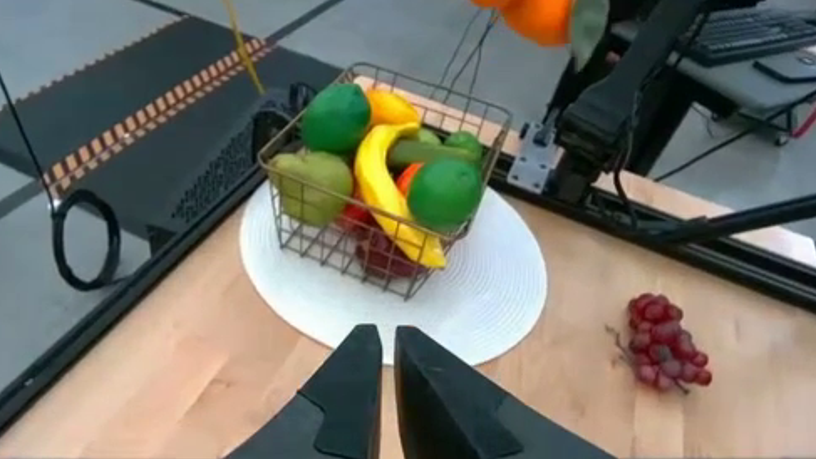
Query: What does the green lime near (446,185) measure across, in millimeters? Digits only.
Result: 62
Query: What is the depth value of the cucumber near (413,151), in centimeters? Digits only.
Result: 62.5
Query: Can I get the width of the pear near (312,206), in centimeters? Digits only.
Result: 7.7
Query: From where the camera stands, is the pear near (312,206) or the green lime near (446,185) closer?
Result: green lime
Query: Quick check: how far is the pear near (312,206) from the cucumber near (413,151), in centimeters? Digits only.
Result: 14.7
